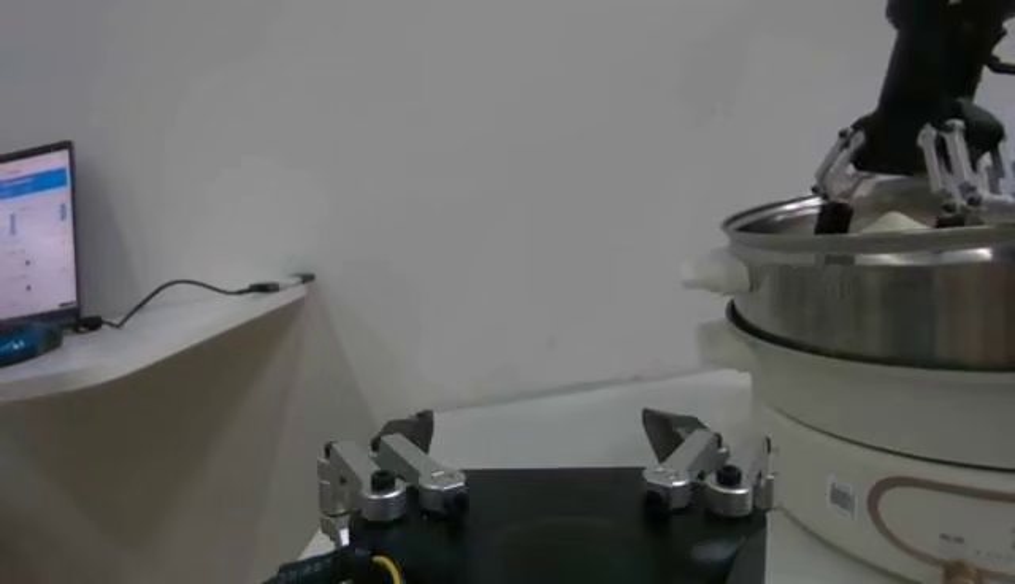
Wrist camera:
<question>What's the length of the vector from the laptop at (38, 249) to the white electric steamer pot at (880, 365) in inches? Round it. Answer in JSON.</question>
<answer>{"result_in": 37}</answer>
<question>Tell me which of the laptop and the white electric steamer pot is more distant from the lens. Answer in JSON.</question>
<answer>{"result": "laptop"}</answer>
